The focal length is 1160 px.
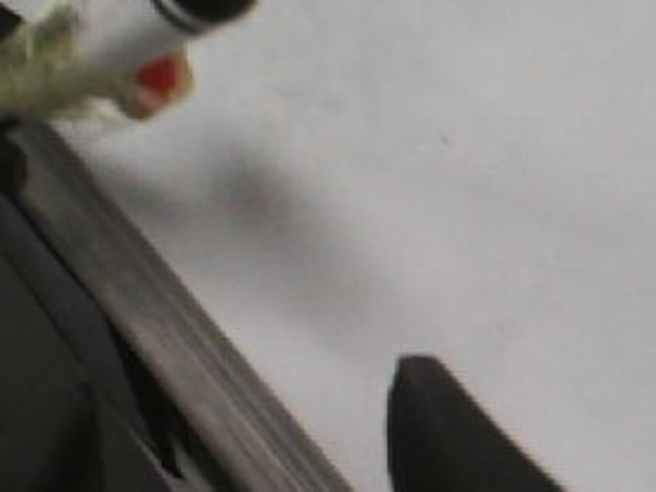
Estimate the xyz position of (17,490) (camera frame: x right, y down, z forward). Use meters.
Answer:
(-0.023, 0.018, 0.086)

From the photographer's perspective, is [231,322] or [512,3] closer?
[512,3]

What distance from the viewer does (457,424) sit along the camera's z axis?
0.326 feet

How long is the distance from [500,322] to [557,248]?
18mm

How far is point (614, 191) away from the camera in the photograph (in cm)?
22.0

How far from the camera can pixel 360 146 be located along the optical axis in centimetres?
25.2

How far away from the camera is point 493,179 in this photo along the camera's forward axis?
23.3 cm

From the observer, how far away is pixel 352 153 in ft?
0.83

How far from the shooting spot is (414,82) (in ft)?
0.81

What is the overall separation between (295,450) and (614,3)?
111 mm

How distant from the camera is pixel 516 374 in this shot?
0.23 metres

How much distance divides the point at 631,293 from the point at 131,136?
0.13 metres

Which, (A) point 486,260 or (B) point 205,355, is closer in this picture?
(A) point 486,260

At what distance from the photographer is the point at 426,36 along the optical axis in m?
0.24

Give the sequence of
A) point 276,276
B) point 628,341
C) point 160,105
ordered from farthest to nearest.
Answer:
point 276,276
point 628,341
point 160,105

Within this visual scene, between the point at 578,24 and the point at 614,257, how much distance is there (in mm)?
45

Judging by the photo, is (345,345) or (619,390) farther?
(345,345)

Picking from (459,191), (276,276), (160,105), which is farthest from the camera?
(276,276)

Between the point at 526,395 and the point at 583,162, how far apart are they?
0.149ft

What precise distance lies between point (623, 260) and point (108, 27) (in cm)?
10.7

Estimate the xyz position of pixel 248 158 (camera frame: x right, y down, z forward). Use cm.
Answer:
(-1.8, -2.0, 26.9)

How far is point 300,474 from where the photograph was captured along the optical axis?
0.815 feet

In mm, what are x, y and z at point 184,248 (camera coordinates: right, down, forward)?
(-34, 1, 277)
